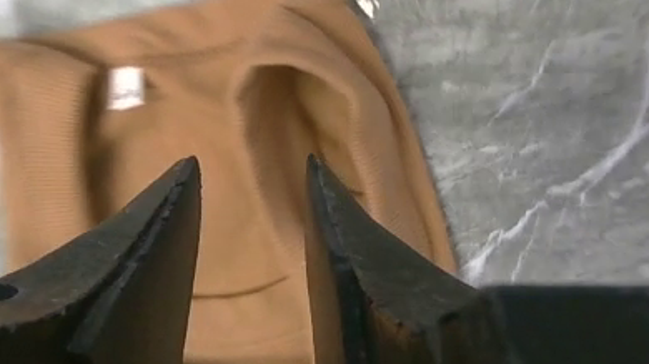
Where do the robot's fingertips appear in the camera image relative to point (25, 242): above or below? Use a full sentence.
The robot's fingertips appear above point (25, 242) in the camera image.
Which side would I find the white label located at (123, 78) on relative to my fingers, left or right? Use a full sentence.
To line up with the white label located at (123, 78), the gripper must shift left.
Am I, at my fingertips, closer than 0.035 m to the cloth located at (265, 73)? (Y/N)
N
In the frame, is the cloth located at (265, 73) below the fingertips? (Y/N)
N.
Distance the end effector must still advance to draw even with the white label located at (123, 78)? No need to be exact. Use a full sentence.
The forward offset of the white label located at (123, 78) from the gripper's fingertips along the gripper's pointing direction is 3 in.
